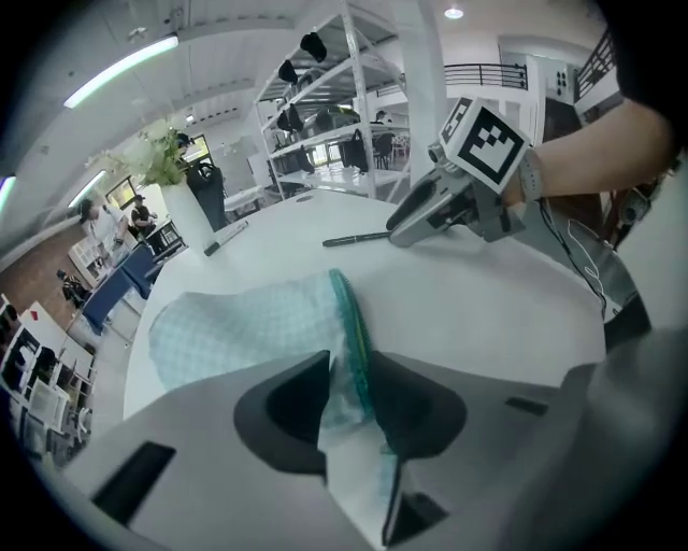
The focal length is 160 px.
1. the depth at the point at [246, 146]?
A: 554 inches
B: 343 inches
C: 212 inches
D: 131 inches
D: 131 inches
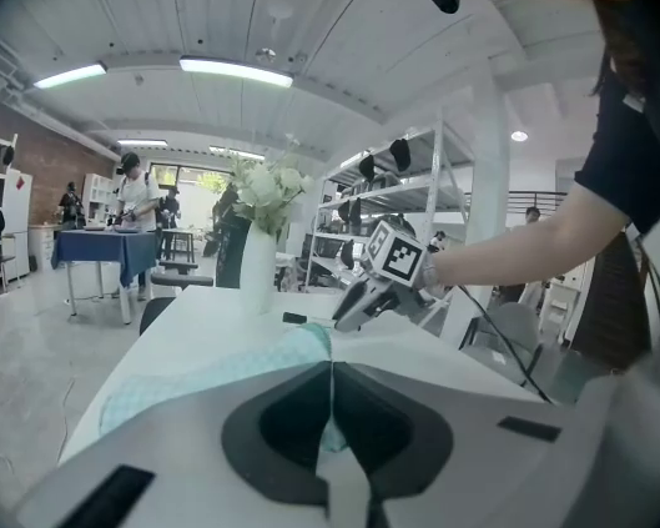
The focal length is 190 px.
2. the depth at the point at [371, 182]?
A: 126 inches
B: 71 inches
B: 71 inches
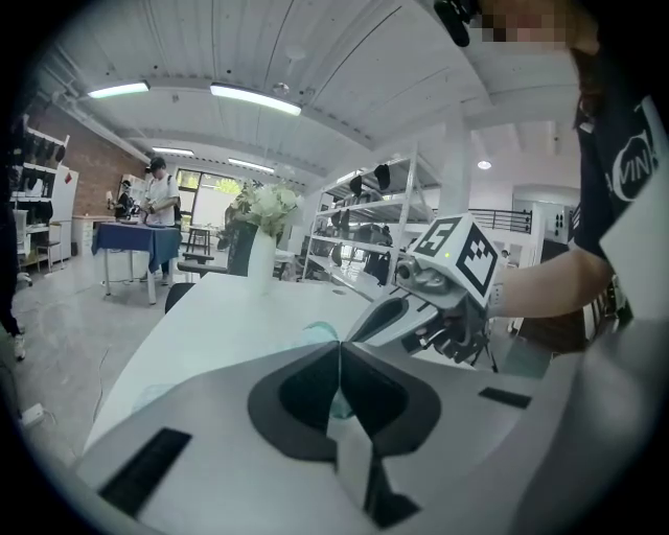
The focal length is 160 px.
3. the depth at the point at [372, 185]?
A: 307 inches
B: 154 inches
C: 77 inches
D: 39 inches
C: 77 inches
